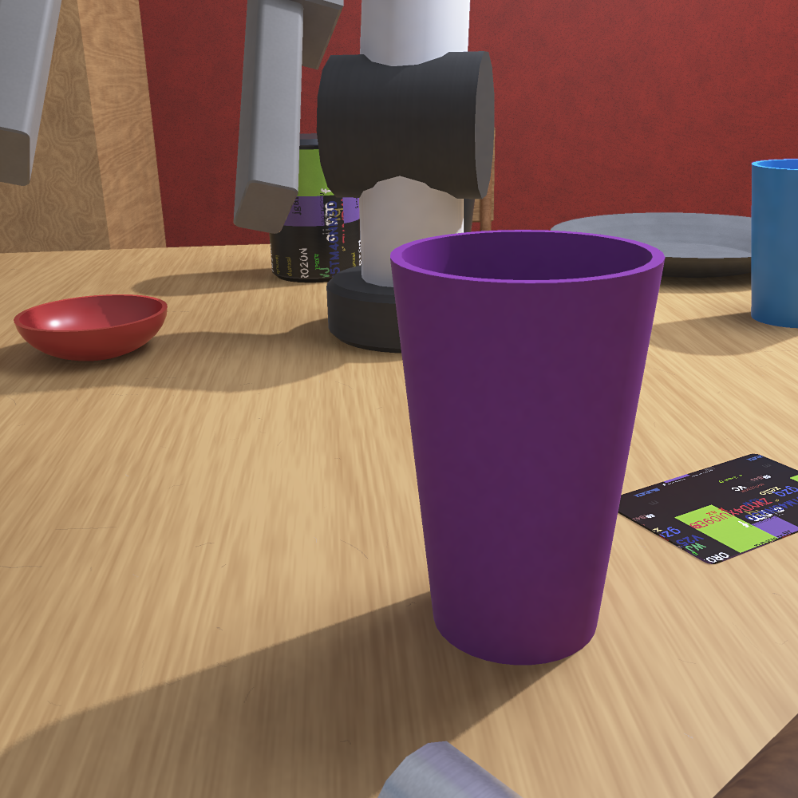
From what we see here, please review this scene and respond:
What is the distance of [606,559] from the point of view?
0.818 ft

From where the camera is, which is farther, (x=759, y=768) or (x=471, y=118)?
(x=471, y=118)

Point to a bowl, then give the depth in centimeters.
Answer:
(92, 318), 56.7 centimeters

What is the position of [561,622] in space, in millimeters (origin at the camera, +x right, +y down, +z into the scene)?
(45, 62, 244)

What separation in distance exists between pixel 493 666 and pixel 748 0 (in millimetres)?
2833

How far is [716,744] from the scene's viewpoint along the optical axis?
0.713 ft

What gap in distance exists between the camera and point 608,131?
269.2cm

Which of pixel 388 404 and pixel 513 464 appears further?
pixel 388 404

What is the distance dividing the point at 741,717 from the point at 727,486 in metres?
0.137

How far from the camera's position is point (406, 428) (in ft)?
1.356

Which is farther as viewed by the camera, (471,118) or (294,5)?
(471,118)

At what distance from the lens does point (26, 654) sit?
0.257 m

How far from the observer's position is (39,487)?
0.362 meters

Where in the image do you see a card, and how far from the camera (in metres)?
(720, 507), 0.332 metres

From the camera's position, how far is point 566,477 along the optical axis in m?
0.223

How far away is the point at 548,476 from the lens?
222mm

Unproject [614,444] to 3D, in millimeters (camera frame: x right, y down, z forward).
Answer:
(55, 12, 227)

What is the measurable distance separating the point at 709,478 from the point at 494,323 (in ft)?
0.617

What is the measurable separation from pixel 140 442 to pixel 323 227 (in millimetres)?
327
